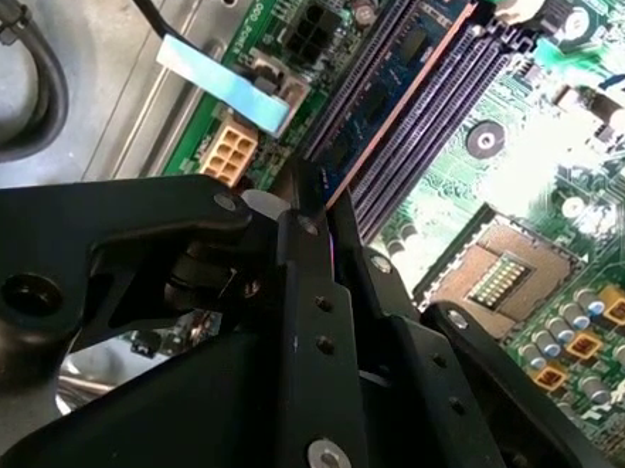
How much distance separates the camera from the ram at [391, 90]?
~0.148 m
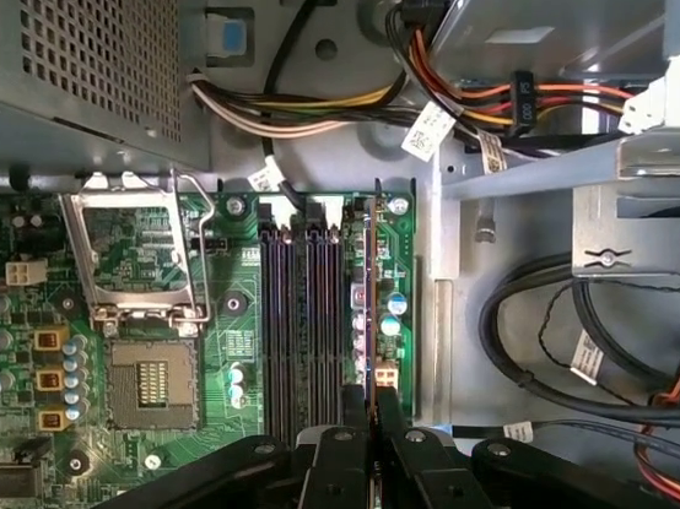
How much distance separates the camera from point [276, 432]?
~0.216 m
